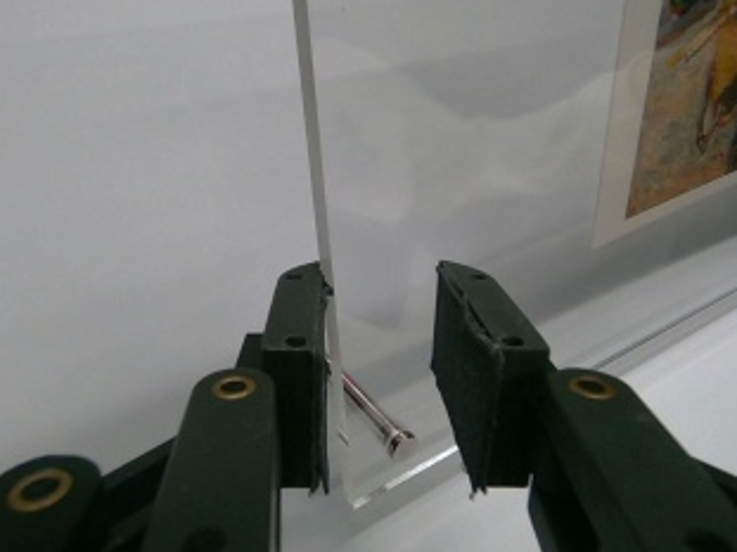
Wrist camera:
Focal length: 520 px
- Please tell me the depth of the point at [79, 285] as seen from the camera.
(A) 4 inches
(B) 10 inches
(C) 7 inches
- C
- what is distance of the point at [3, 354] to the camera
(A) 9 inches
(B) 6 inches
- B
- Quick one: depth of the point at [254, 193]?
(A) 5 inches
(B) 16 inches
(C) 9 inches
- C
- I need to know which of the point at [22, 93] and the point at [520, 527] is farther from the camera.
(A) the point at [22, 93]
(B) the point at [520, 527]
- A
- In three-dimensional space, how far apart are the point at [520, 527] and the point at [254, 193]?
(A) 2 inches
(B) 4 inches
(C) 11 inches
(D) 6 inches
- D
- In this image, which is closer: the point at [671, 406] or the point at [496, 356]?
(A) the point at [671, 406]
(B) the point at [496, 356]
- B
